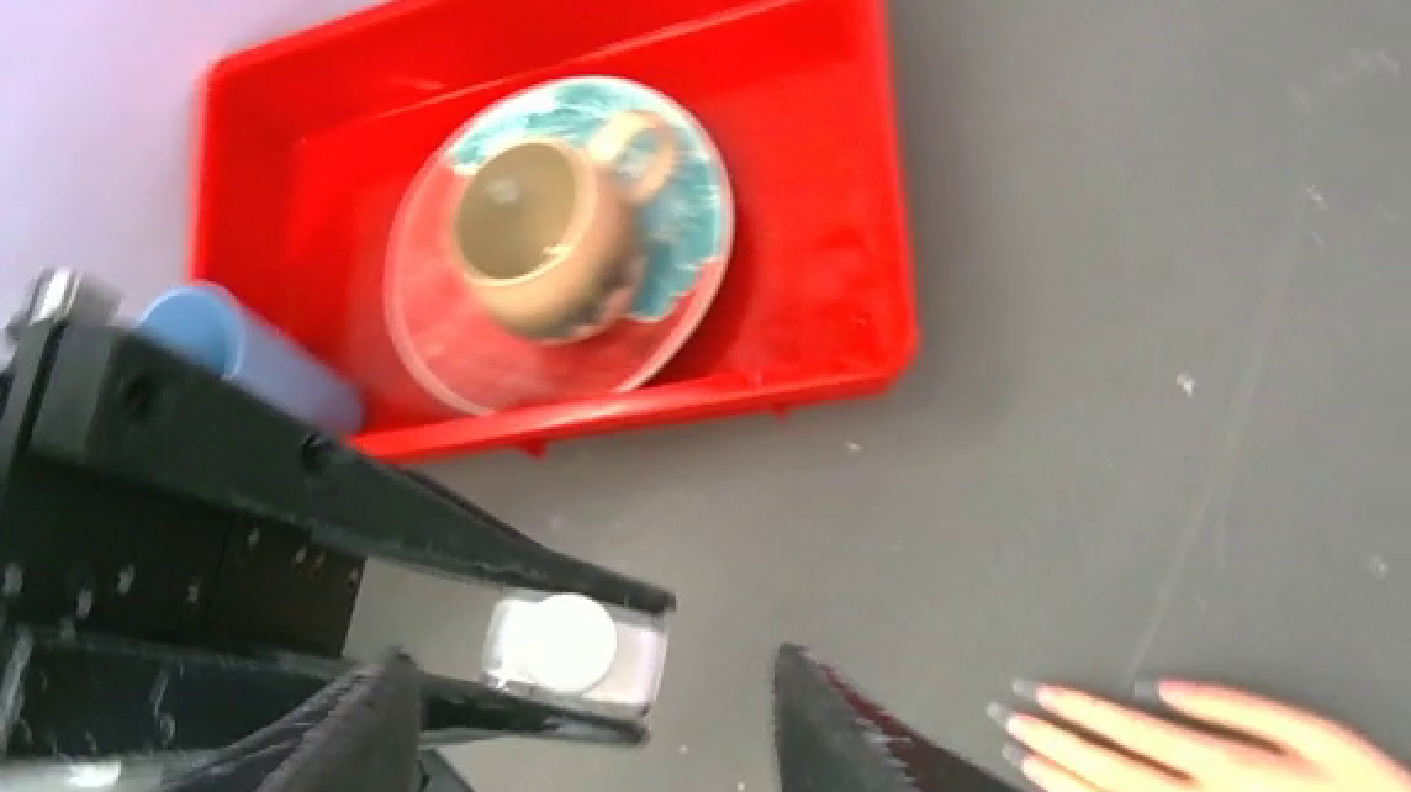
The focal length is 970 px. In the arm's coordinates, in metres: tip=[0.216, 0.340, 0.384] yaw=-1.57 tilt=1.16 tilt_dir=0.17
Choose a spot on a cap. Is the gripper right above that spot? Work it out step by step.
Cap: at (561, 642)
Going straight down, the gripper lands at: (866, 748)
Offset right in the image ~ -0.020 m
Offset up in the image ~ 0.008 m
Image right, in the arm's axes = (cos(yaw), sin(yaw)) = (cos(-1.57), sin(-1.57)) = (0.001, -1.000)
Image up, in the arm's axes = (-sin(yaw), cos(yaw)) = (1.000, 0.001)
Move = offset right * image right + offset up * image up = -0.020 * (0.001, -1.000) + 0.008 * (1.000, 0.001) = (0.008, 0.020) m
New position = tip + move = (0.216, 0.340) + (0.008, 0.020) = (0.224, 0.360) m
Distance to move = sqrt(0.008**2 + 0.020**2) = 0.022 m
Lined up (within 0.02 m)? 0.022 >= 0.02, so no
